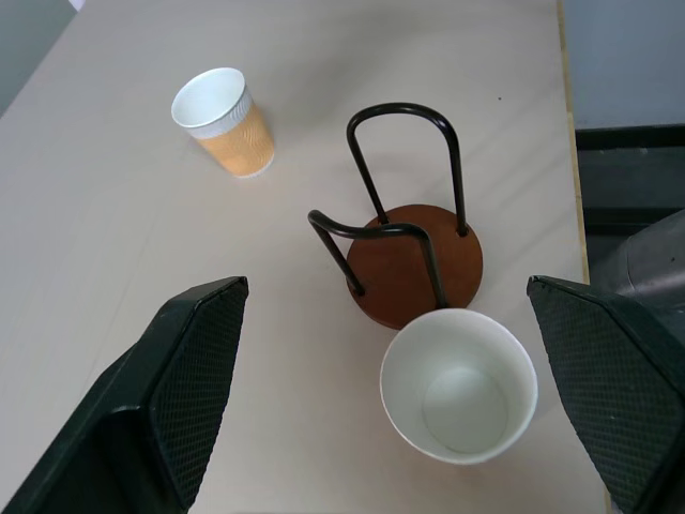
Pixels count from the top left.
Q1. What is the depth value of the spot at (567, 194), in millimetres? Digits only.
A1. 322

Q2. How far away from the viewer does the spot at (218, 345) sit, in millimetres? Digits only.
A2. 83

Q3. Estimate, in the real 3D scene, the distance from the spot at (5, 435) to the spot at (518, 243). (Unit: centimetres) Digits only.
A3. 46.2

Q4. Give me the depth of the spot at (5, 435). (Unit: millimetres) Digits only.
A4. 366

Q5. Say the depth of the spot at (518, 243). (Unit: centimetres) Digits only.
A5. 31.6

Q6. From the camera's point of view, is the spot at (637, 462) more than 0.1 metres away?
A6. no

